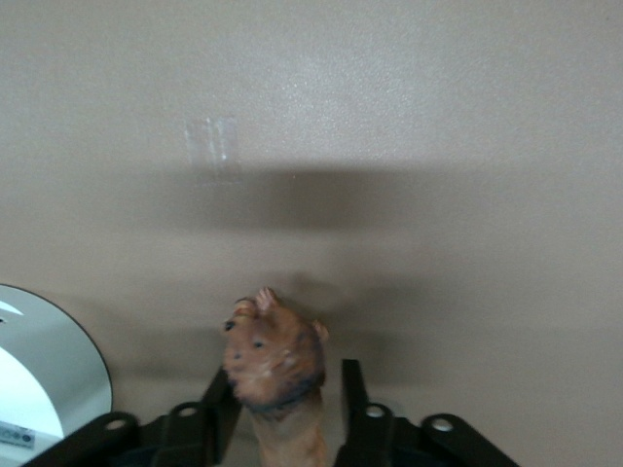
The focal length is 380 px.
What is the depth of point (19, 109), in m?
0.170
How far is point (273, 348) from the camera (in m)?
0.125
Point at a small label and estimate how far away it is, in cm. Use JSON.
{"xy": [26, 437], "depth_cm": 17.5}
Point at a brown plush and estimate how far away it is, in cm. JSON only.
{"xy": [274, 362], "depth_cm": 12.3}
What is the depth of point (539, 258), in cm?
17.6
